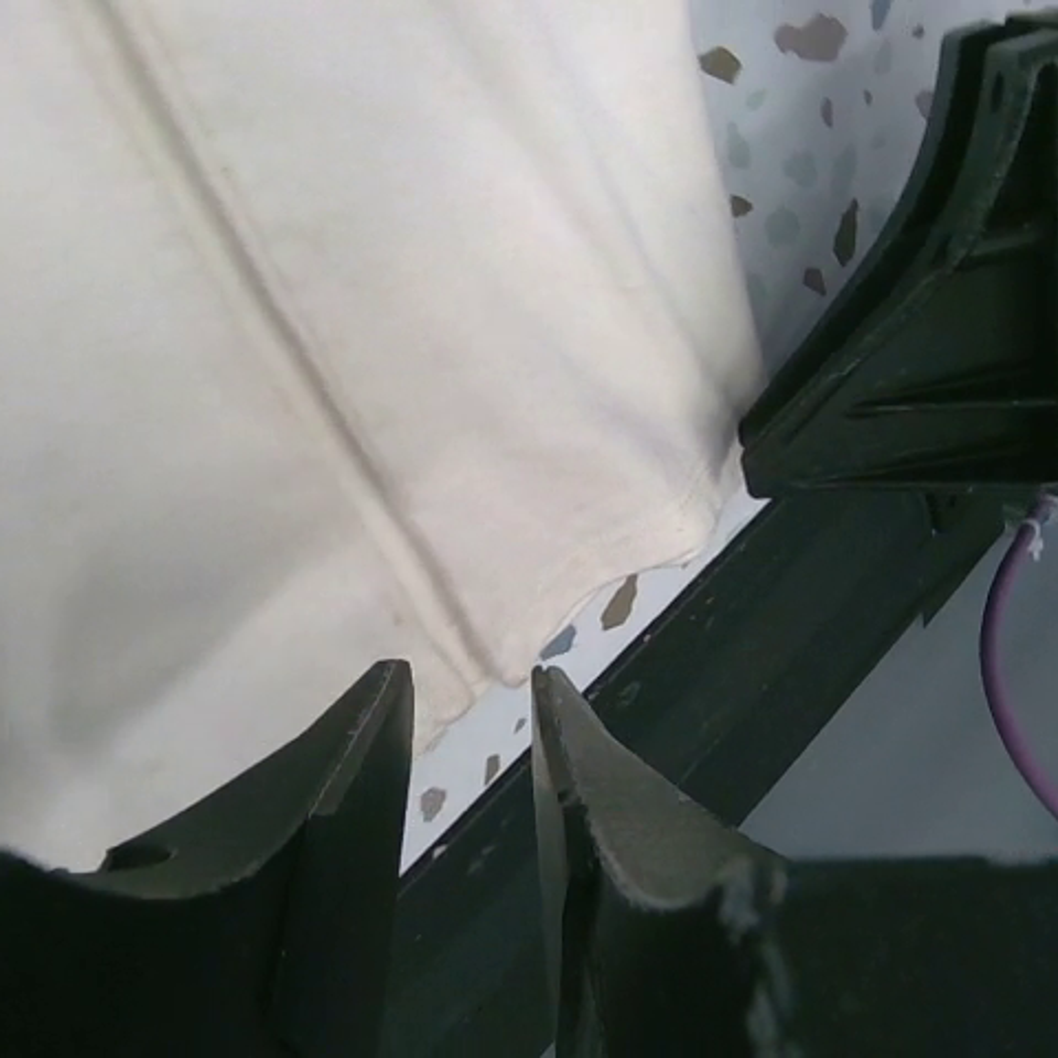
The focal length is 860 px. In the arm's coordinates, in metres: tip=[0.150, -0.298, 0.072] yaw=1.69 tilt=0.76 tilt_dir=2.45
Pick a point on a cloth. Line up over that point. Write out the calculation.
Cloth: at (265, 347)
Going straight down, the gripper lands at: (319, 562)
Gap right in the picture ≈ -0.009 m
Gap up in the picture ≈ 0.049 m
Picture right, in the arm's axes = (cos(yaw), sin(yaw)) = (cos(1.69), sin(1.69)) = (-0.119, 0.993)
Picture up, in the arm's axes = (-sin(yaw), cos(yaw)) = (-0.993, -0.119)
Move = gap right × picture right + gap up × picture up = -0.009 × (-0.119, 0.993) + 0.049 × (-0.993, -0.119) = (-0.048, -0.015) m
Goal = tip + move = (0.150, -0.298) + (-0.048, -0.015) = (0.102, -0.313) m
Length of the move = √((-0.048)² + (-0.015)²) = 0.050 m
Lined up already (within 0.02 m)? 0.050 ≥ 0.02, so no
